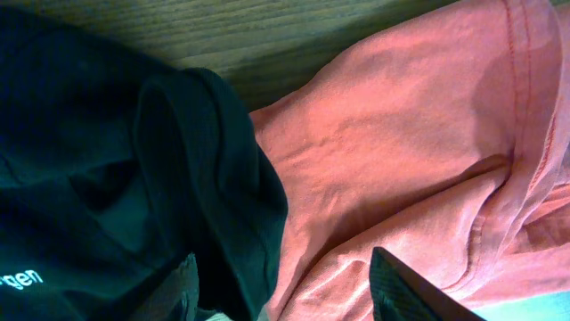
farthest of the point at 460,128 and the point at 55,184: The point at 460,128
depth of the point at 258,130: 141 millimetres
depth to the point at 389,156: 154 millimetres
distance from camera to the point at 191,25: 145 millimetres
